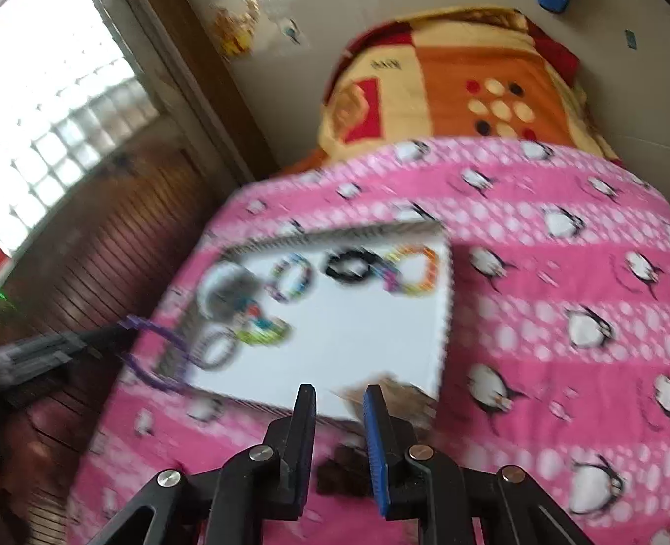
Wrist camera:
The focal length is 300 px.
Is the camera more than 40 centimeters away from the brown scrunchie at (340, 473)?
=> no
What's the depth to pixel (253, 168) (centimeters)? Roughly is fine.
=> approx. 82 centimeters
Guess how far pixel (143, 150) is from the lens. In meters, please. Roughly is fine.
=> approx. 0.54 meters
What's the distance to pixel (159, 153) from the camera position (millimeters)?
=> approx. 579 millimeters
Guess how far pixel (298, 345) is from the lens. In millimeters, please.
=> approx. 308 millimeters
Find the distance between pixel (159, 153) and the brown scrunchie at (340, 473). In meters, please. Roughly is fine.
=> approx. 0.71 meters
